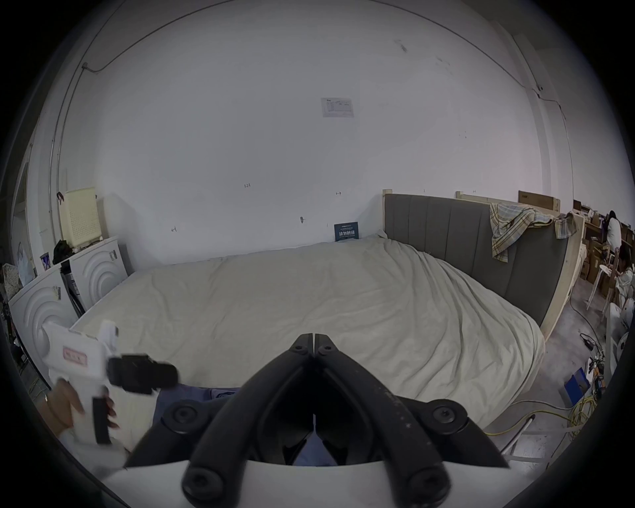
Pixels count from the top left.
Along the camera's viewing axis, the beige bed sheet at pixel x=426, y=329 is 415mm out.
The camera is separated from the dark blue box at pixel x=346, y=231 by 1334mm.
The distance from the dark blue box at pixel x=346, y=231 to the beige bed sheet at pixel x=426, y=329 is 992mm.
